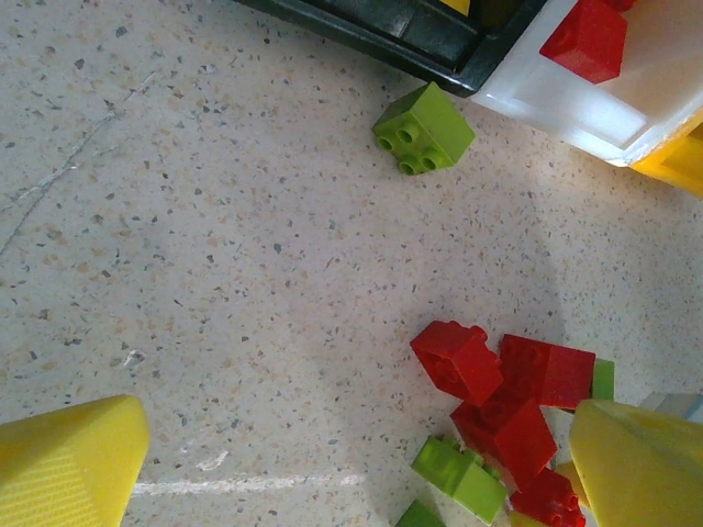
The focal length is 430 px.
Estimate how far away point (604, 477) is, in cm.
8.1
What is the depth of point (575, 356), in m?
0.226
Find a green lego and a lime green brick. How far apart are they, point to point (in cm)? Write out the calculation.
Green lego: pixel (421, 129), depth ≈ 17.7 cm
Lime green brick: pixel (604, 370), depth ≈ 23.9 cm
Offset across the image ≈ 16.3 cm
Depth offset = 23.9 - 17.7 = 6.2 cm
Distance = √(offset across the image² + depth offset²) = √(16.3² + 6.2²) = 17.4 cm
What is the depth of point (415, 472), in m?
0.219
